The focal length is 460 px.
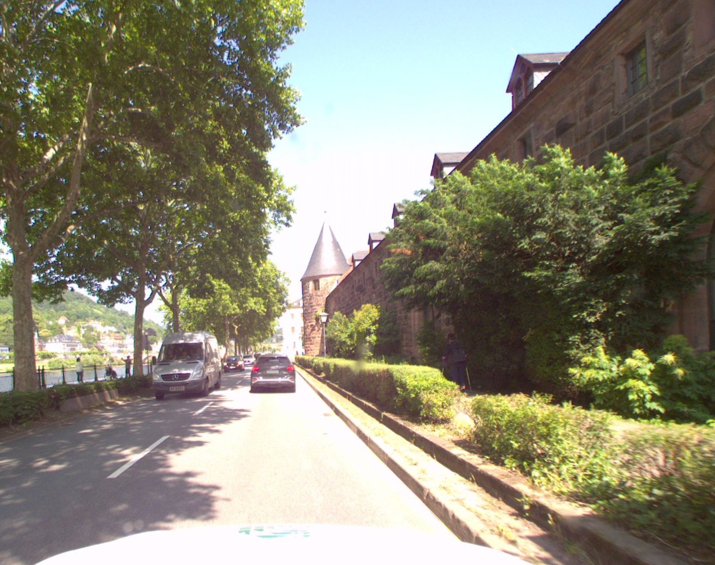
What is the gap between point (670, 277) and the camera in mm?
10410

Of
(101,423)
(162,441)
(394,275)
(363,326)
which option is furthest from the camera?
(363,326)

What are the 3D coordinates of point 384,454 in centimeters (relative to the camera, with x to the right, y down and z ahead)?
(36, 237, 632)

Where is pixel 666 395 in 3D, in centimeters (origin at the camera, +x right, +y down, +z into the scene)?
(522, 200, 892)

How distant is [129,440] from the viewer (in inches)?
291

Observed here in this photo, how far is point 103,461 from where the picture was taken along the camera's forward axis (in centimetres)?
580

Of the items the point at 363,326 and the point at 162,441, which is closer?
the point at 162,441

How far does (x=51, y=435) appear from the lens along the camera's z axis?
8.43m

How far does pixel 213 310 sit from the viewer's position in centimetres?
5768

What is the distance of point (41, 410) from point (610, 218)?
13777 millimetres

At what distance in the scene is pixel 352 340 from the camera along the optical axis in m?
36.9

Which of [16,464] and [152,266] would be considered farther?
[152,266]

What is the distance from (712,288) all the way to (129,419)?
521 inches

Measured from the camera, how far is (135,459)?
19.5ft

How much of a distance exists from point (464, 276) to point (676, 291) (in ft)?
14.0

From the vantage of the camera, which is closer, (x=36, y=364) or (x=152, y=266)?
(x=36, y=364)

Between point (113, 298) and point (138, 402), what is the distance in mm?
26538

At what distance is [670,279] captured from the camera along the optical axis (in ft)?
34.0

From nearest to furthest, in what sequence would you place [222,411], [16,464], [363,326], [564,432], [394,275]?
1. [564,432]
2. [16,464]
3. [222,411]
4. [394,275]
5. [363,326]

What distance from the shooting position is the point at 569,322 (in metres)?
10.5

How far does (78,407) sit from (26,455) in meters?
6.67

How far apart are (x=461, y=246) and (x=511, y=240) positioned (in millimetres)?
1465

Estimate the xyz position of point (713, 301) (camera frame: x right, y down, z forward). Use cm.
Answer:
(706, 51, 1097)
